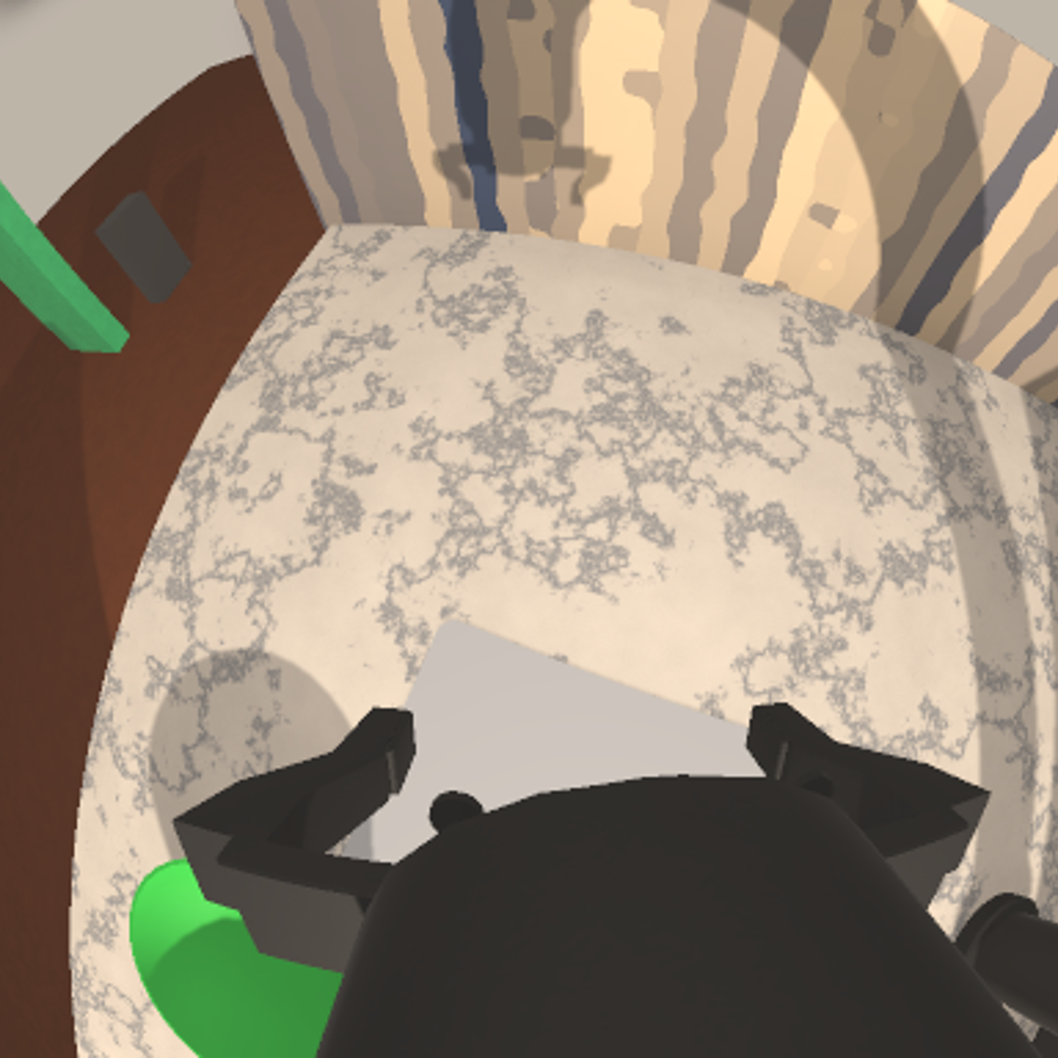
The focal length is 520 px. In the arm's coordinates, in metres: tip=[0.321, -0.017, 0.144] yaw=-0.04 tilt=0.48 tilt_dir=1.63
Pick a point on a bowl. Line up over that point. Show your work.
Bowl: at (221, 976)
Where the gripper would land: (569, 718)
Offset right in the picture ≈ -0.226 m
Offset up in the picture ≈ -0.204 m
Picture right, in the arm's axes = (cos(yaw), sin(yaw)) = (cos(-0.04), sin(-0.04)) = (0.999, -0.040)
Picture up, in the arm's axes = (-sin(yaw), cos(yaw)) = (0.040, 0.999)
Move = offset right · picture right + offset up · picture up = -0.226 · (0.999, -0.040) + (-0.204) · (0.040, 0.999) = (-0.234, -0.195) m
New position = tip + move = (0.321, -0.017) + (-0.234, -0.195) = (0.087, -0.212) m
Distance to move = √((-0.234)² + (-0.195)²) = 0.305 m
Lined up before the move (within 0.02 m)? 0.305 ≥ 0.02, so no
